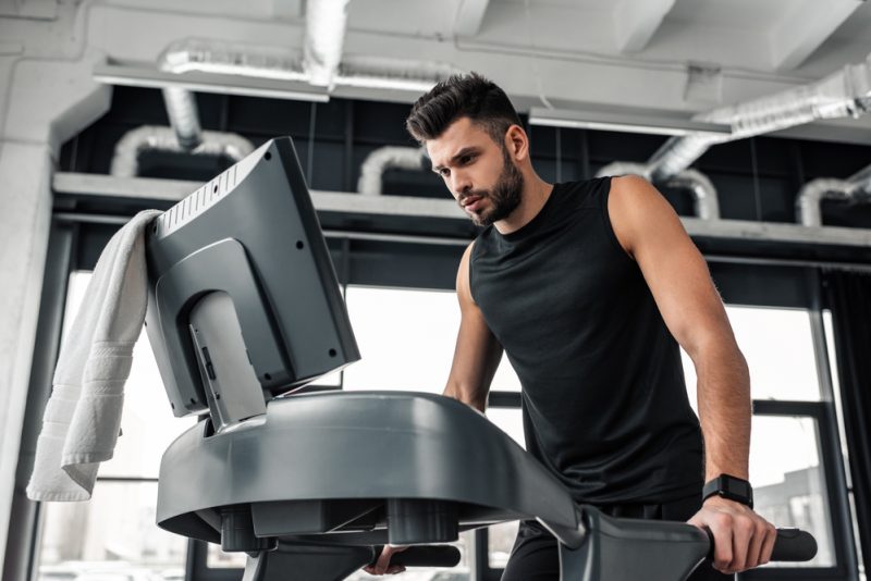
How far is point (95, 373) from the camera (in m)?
0.969
